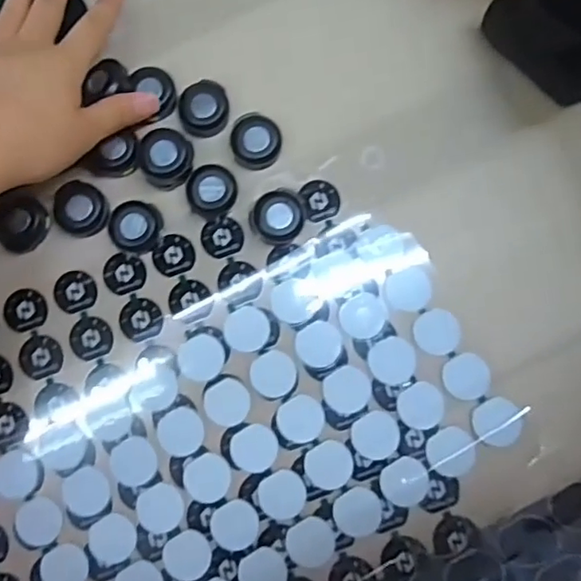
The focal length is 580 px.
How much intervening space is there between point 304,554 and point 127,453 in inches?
4.20

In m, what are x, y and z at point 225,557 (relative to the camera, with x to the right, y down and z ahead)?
(-0.036, 0.138, 0.313)

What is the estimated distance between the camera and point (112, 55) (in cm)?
31.3

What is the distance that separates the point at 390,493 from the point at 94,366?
17.1cm

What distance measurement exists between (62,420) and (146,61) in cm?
21.0

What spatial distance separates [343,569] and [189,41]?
0.309 metres

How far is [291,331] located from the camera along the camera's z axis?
0.322m

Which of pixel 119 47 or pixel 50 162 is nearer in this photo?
pixel 50 162

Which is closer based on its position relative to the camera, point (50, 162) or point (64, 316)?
point (50, 162)

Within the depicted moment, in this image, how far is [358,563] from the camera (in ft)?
1.050

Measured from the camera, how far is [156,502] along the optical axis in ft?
1.017

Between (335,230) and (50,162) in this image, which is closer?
(50,162)

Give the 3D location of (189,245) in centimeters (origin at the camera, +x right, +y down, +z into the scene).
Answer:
(-5.9, -2.6, 31.9)

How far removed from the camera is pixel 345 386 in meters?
0.323

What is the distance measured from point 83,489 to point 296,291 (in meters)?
0.156

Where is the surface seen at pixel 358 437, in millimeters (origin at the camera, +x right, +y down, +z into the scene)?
(33, 77, 322)

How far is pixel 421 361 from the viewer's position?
1.072ft

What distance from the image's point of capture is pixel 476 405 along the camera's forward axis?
1.079 feet

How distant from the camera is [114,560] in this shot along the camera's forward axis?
0.307 metres

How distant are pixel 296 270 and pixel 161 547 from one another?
16.3cm

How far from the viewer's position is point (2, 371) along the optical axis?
305 millimetres
